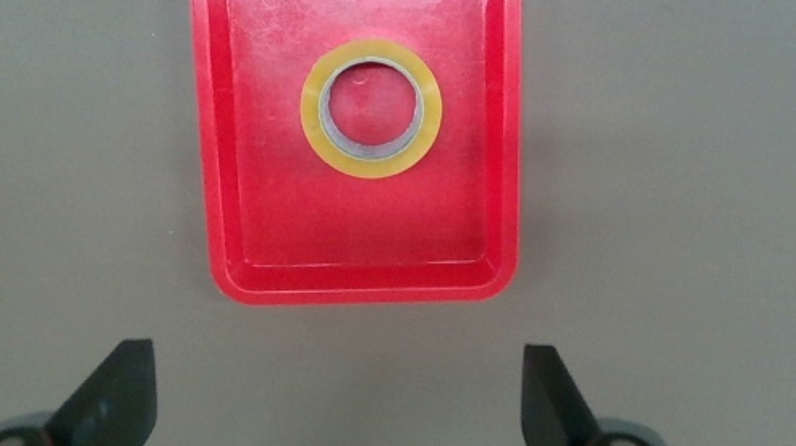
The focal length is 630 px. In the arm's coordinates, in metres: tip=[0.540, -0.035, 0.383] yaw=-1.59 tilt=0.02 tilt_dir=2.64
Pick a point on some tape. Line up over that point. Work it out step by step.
Tape: at (371, 109)
Going straight down, the gripper lands at: (373, 141)
Error right in the picture: about -0.002 m
Error up in the picture: about 0.028 m
Picture right, in the arm's axes = (cos(yaw), sin(yaw)) = (cos(-1.59), sin(-1.59)) = (-0.019, -1.000)
Picture up, in the arm's axes = (-sin(yaw), cos(yaw)) = (1.000, -0.019)
Move = error right * picture right + error up * picture up = -0.002 * (-0.019, -1.000) + 0.028 * (1.000, -0.019) = (0.028, 0.001) m
New position = tip + move = (0.540, -0.035) + (0.028, 0.001) = (0.568, -0.034) m
Distance to move = sqrt(0.028^2 + 0.001^2) = 0.028 m
Lined up to begin with (within 0.02 m)? 0.028 >= 0.02, so no
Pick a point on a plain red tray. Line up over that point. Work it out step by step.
Plain red tray: at (219, 113)
Going straight down, the gripper lands at: (373, 141)
Error right in the picture: about -0.128 m
Error up in the picture: about 0.028 m
Picture right, in the arm's axes = (cos(yaw), sin(yaw)) = (cos(-1.59), sin(-1.59)) = (-0.019, -1.000)
Picture up, in the arm's axes = (-sin(yaw), cos(yaw)) = (1.000, -0.019)
Move = error right * picture right + error up * picture up = -0.128 * (-0.019, -1.000) + 0.028 * (1.000, -0.019) = (0.030, 0.127) m
New position = tip + move = (0.540, -0.035) + (0.030, 0.127) = (0.570, 0.092) m
Distance to move = sqrt(0.030^2 + 0.127^2) = 0.130 m
Lined up to begin with (within 0.02 m)? 0.130 >= 0.02, so no
